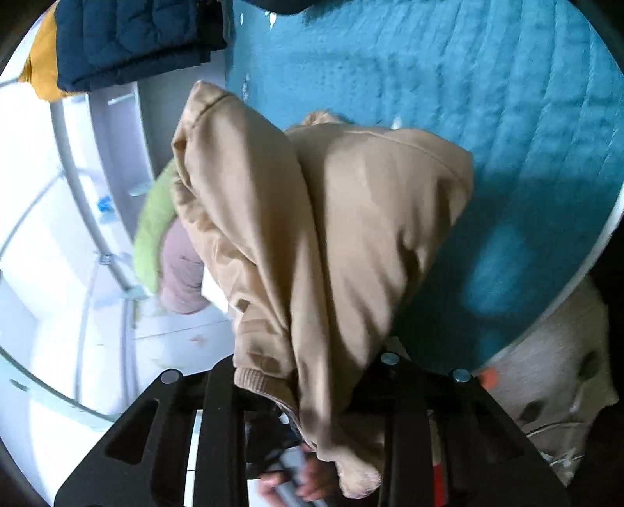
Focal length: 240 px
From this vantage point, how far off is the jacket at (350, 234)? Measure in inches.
Roughly 2.9 in from the viewpoint.
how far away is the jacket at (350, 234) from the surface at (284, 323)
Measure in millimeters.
~35 mm
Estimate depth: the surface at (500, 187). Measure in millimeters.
91 mm from the camera.
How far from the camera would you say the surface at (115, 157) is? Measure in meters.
I'd say 0.797 m.
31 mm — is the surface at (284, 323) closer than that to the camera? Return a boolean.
False
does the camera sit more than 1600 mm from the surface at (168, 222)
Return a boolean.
False
